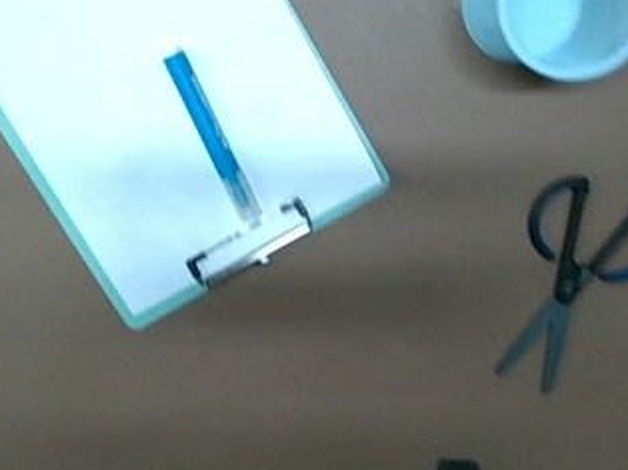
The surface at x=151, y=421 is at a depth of 0.593 m.
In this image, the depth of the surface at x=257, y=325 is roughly 0.578 m.
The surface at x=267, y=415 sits 0.594 m from the camera.
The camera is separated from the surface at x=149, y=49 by 0.525 m.
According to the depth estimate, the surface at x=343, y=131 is 0.543 m from the camera.
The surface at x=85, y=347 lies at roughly 0.577 m from the camera.
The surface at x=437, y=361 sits 0.589 m from the camera.
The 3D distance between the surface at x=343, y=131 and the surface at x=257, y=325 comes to 0.157 m.
